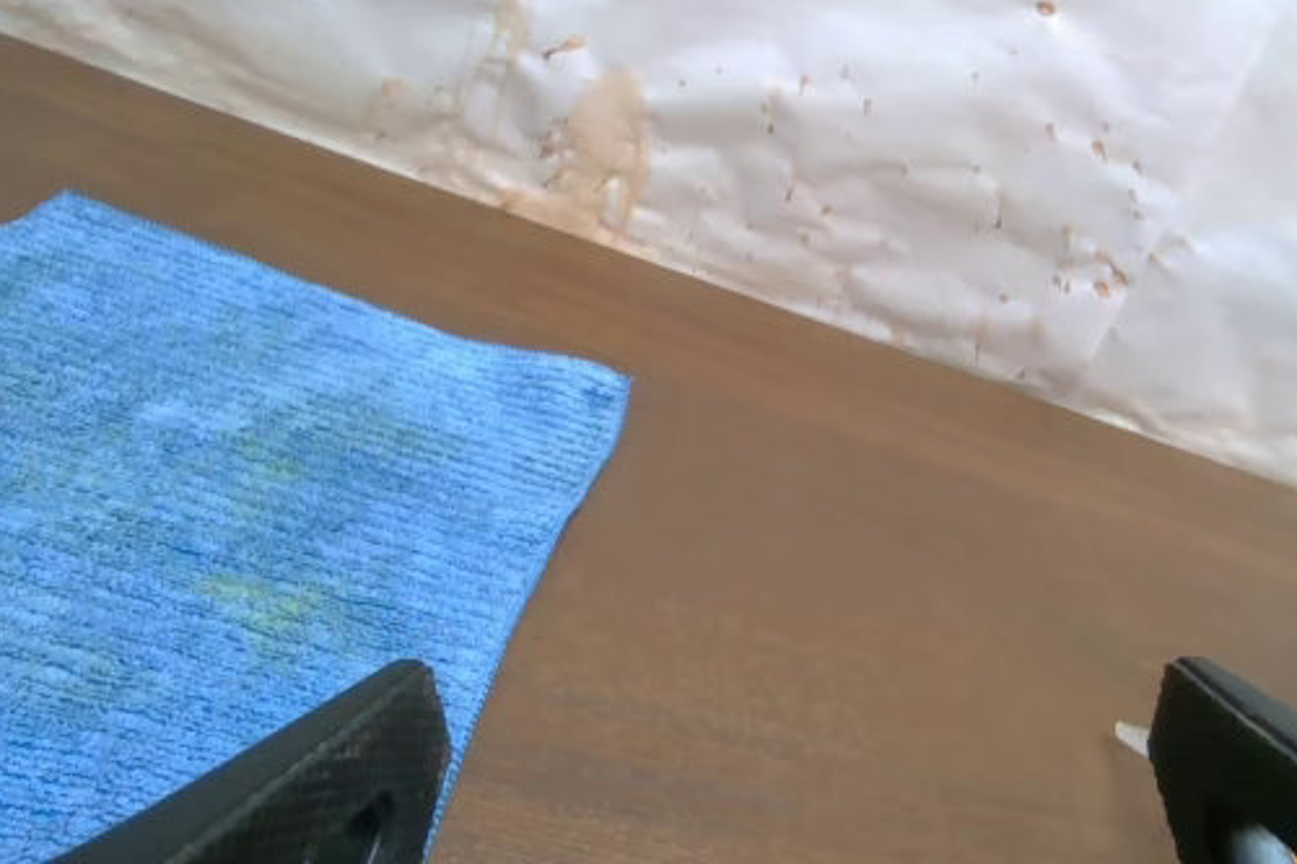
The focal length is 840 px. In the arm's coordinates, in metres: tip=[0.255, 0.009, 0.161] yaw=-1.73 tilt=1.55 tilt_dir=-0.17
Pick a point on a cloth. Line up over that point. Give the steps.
Cloth: pixel (281, 473)
Where the gripper would land: below the image
Error right in the image: about -0.156 m
Error up in the image: about 0.189 m
Image right, in the arm's axes = (cos(yaw), sin(yaw)) = (cos(-1.73), sin(-1.73)) = (-0.159, -0.987)
Image up, in the arm's axes = (-sin(yaw), cos(yaw)) = (0.987, -0.159)
Move = error right * image right + error up * image up = -0.156 * (-0.159, -0.987) + 0.189 * (0.987, -0.159) = (0.211, 0.124) m
Goal = tip + move = (0.255, 0.009) + (0.211, 0.124) = (0.466, 0.133) m
Length of the move = sqrt(0.211^2 + 0.124^2) = 0.245 m
Lined up before moving (within 0.02 m)? 0.245 >= 0.02, so no
